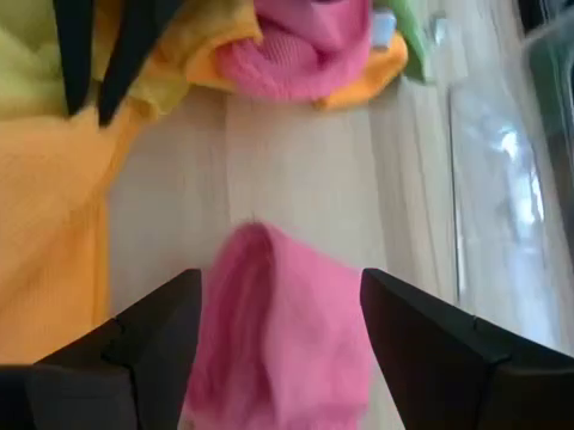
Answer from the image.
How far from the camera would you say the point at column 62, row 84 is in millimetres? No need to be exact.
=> 128 mm
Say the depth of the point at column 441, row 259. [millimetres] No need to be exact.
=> 290 mm
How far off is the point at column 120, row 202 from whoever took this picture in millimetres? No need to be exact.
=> 161 mm
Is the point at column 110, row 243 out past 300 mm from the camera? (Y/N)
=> N
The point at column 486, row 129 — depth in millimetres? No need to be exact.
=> 370 mm
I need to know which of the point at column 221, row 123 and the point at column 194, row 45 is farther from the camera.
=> the point at column 221, row 123
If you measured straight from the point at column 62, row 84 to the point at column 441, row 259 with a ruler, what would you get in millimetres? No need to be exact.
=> 261 mm
